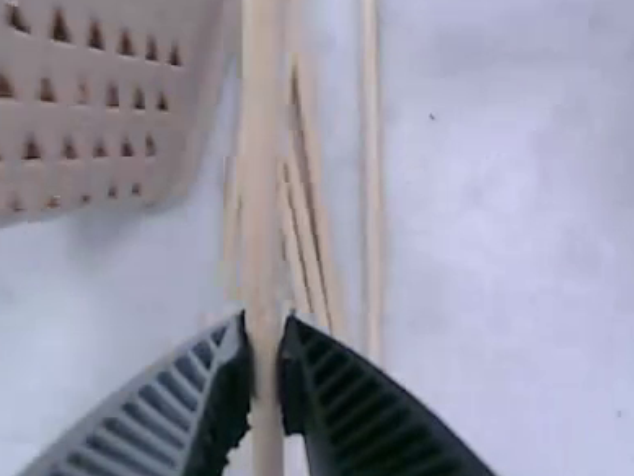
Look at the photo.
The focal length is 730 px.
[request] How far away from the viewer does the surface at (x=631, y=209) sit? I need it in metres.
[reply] 0.239 m
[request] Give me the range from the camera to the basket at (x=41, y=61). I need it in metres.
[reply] 0.171 m
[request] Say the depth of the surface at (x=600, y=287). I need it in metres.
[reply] 0.245 m
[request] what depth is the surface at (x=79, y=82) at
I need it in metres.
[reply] 0.188 m
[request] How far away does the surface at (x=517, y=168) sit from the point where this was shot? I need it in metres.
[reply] 0.245 m
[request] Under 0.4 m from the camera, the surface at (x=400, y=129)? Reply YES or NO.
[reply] YES
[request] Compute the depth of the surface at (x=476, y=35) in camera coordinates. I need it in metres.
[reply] 0.241 m
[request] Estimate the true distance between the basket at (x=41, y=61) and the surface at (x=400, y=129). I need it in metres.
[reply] 0.123 m
